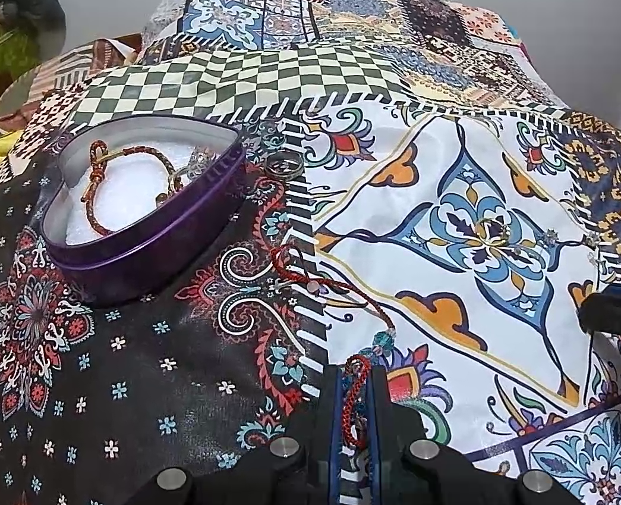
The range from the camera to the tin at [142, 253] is 12.8 cm.
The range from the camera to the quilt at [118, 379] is 11.0 cm.
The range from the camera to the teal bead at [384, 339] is 13.1 cm.
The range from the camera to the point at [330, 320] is 13.6 cm.
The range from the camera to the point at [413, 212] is 18.2 cm.
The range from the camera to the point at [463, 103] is 24.4 cm.
